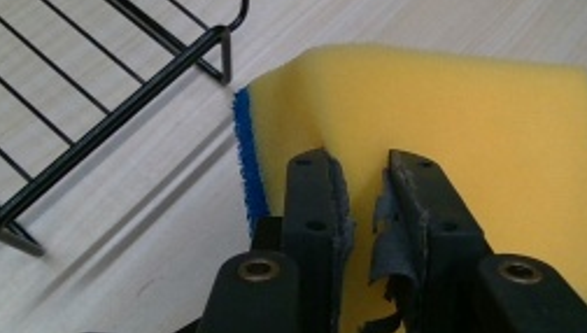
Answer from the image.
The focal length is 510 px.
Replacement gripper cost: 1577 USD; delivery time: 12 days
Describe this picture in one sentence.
A black two-fingered gripper with worn grey padding is over a yellow sponge with a blue edge, beside a black wire rack on a pale wood-grain surface.
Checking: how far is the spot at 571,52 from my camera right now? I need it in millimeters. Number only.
256
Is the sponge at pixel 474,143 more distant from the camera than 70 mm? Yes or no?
yes
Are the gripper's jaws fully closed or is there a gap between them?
There is a gap between them
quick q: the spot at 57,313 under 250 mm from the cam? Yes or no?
yes
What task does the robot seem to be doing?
Apparently picking up or placing a sponge
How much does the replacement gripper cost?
1577 USD
